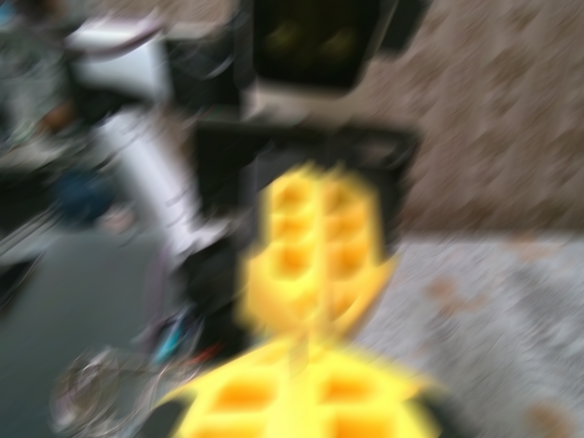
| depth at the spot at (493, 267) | 23.1 inches |
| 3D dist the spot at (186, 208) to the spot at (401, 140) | 11.8 inches |
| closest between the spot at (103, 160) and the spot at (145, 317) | the spot at (145, 317) |
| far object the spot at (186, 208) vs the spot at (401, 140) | the spot at (186, 208) |
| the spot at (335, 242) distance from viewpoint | 4.7 inches |
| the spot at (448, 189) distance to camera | 27.8 inches |
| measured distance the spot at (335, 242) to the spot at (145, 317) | 19.4 inches |
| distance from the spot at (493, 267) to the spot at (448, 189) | 7.3 inches |
